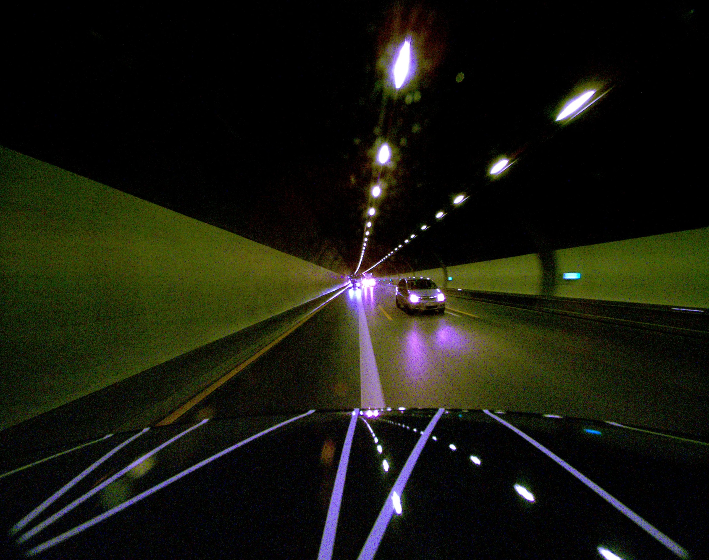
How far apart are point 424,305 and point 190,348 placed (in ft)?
31.6

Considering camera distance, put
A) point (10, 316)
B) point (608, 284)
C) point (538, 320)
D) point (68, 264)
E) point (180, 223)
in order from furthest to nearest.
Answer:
point (608, 284) > point (538, 320) > point (180, 223) > point (68, 264) > point (10, 316)

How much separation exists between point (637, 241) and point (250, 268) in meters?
16.8

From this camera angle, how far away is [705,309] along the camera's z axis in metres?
9.04

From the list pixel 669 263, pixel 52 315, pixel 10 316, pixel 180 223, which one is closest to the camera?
pixel 10 316

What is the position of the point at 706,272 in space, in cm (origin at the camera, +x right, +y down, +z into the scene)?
(1300, -29, 916)

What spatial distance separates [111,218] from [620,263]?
18.7 m

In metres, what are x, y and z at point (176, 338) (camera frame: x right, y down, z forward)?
(-3.69, 1.22, 5.22)

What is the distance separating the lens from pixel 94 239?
3820mm

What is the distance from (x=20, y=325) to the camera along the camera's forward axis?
9.69 ft

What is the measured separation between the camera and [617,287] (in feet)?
40.3

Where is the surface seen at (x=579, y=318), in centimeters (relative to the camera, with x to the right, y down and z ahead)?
(750, 129, 830)

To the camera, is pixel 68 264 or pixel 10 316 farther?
pixel 68 264

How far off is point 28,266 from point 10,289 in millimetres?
328

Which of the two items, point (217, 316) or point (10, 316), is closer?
point (10, 316)

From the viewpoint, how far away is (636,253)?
11.4 m

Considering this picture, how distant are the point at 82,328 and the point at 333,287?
34.9m

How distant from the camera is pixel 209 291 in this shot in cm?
672

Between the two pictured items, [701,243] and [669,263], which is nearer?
[701,243]

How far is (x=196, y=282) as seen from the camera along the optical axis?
6205 millimetres

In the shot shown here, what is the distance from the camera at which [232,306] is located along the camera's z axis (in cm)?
774

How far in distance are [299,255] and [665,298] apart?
17.5 metres

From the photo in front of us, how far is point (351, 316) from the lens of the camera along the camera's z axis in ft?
38.5
